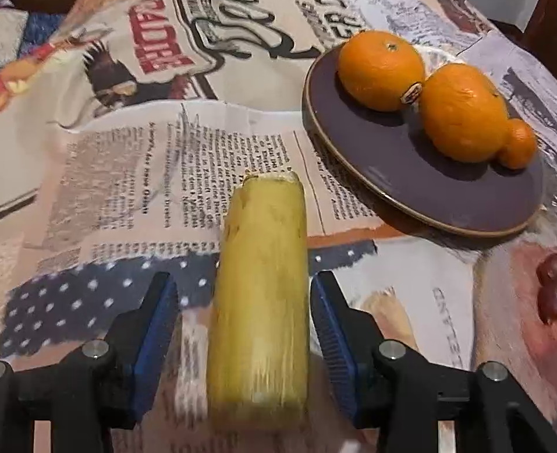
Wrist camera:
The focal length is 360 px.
### Who is nearer to the camera, the surface at [299, 273] or the surface at [35, 10]? Tell me briefly.
the surface at [299, 273]

### Who is nearer to the camera, the surface at [31, 106] or the surface at [170, 52]? Tell me briefly.
the surface at [31, 106]

### Who is nearer to the camera, the surface at [479, 49] or the surface at [145, 262]? Tell me briefly.
the surface at [145, 262]

### Measure how far the surface at [31, 106] and the surface at [145, 262] are from each other. Measure in centimetres. Tell me briefly.
Just about 17.2 cm.

### Estimate the distance from the camera to the surface at [217, 435]. Measure in centimetres. Tell me briefly.
Looks like 12.2 cm.

### Q: distance between the surface at [35, 10] and the surface at [299, 273]? Measure in centimetres. Answer in a sentence.
They're about 89.6 cm apart.

